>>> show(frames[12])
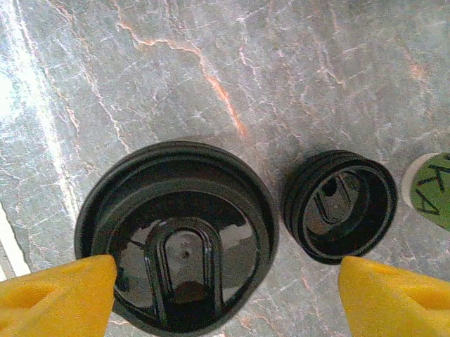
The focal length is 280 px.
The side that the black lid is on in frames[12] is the right.
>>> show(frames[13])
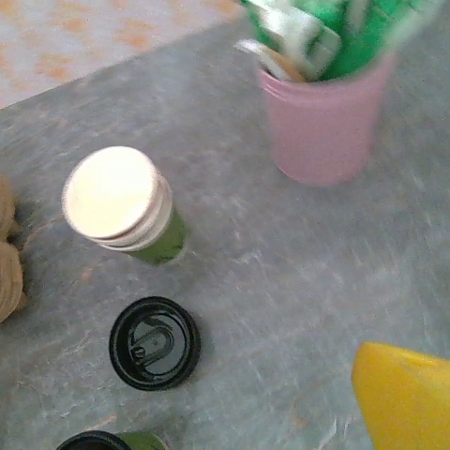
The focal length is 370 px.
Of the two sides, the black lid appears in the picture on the left.
